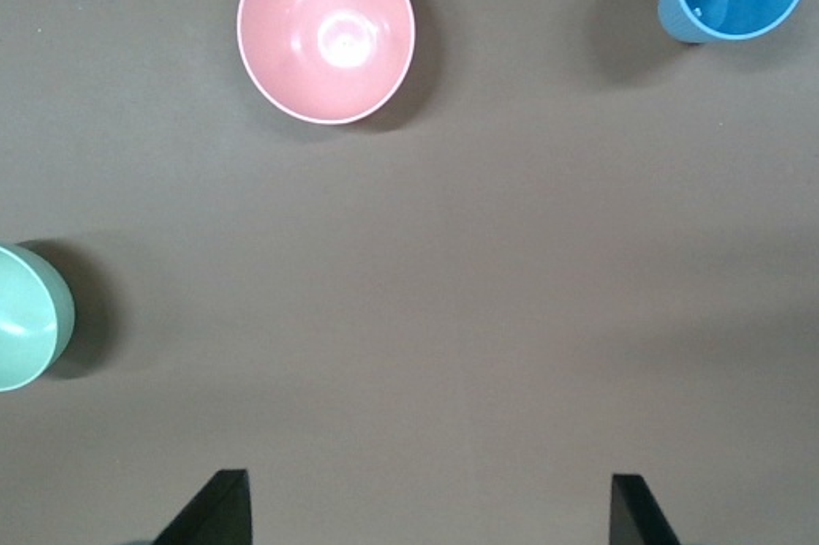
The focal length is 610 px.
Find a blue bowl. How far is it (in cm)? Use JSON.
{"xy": [21, 310], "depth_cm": 56.1}
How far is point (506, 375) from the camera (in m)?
0.555
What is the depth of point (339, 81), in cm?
49.8
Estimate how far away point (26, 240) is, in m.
0.557
